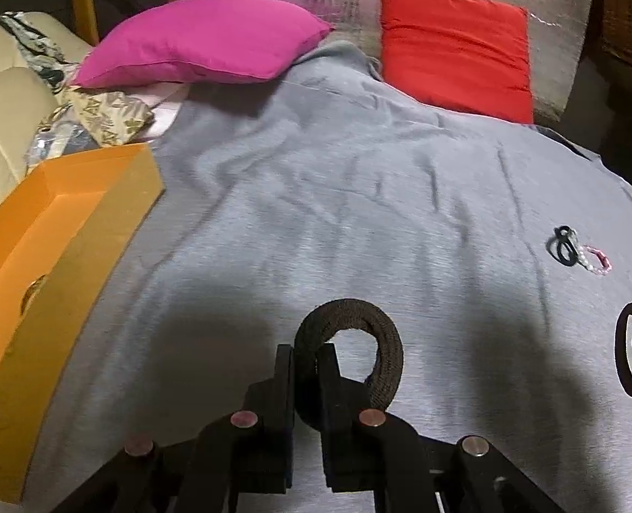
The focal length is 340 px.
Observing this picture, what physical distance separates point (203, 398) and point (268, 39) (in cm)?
47.2

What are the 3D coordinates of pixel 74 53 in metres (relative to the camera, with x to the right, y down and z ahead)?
(-0.602, -0.526, 0.569)

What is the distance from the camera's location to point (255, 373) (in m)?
0.208

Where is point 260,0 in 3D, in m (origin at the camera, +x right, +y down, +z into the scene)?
(-0.097, -0.485, 0.492)

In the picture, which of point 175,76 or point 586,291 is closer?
point 586,291

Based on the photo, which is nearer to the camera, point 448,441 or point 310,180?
point 448,441

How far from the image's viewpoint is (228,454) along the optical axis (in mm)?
63

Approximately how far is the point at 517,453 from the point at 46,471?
31.9 centimetres

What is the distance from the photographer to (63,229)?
0.313m

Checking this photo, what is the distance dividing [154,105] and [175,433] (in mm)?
541

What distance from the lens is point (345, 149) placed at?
0.423 metres

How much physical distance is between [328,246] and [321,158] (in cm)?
15.7

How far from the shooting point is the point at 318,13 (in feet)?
2.566

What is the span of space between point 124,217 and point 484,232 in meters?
0.351

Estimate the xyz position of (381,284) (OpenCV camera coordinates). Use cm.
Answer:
(5.2, 2.2, 26.5)

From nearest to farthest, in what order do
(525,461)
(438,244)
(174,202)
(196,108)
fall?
(525,461) → (438,244) → (174,202) → (196,108)

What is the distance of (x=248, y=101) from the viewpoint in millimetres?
486

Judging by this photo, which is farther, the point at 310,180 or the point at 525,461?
the point at 310,180

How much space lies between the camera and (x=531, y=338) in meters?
0.222

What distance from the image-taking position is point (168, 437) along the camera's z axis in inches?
6.73

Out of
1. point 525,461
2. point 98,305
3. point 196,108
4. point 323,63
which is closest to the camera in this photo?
point 525,461

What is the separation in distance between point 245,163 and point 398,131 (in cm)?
23.4

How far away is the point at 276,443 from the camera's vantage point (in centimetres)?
7.1
